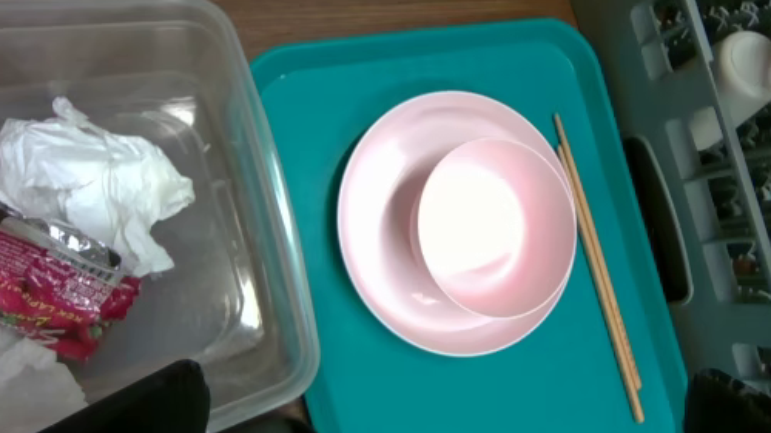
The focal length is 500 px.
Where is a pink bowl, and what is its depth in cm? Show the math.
Location: (497, 219)
Endpoints: (496, 139), (496, 318)
Apparent size = 318 - 139 = 179 px
True size ≈ 12.3 cm
Distance = focal length × true size / apparent size = 500 × 12.3 / 179 = 34.4 cm
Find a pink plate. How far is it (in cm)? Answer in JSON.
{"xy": [441, 119], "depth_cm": 36.4}
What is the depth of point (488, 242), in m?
0.372
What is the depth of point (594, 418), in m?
0.399
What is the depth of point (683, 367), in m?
0.433
